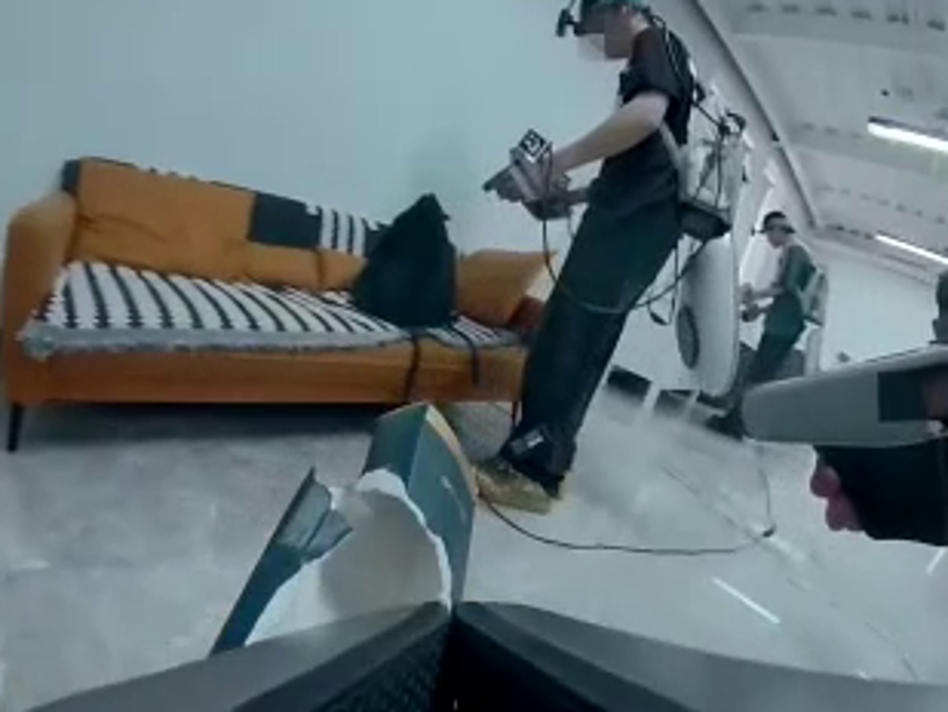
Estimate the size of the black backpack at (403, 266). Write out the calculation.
Physical size ≈ 33.8 cm
Opposite edges: (403, 213), (403, 326)
Apparent size = 326 - 213 = 113 px
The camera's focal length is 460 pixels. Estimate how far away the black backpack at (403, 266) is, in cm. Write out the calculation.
Depth = focal length × physical size / apparent size = 460 × 33.8 / 113 = 137.6 cm
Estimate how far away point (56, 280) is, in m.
0.793
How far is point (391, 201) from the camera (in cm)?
181.5
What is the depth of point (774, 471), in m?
2.629
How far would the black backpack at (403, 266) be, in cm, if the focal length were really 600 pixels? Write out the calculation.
Depth = focal length × physical size / apparent size = 600 × 33.8 / 113 = 179.5 cm
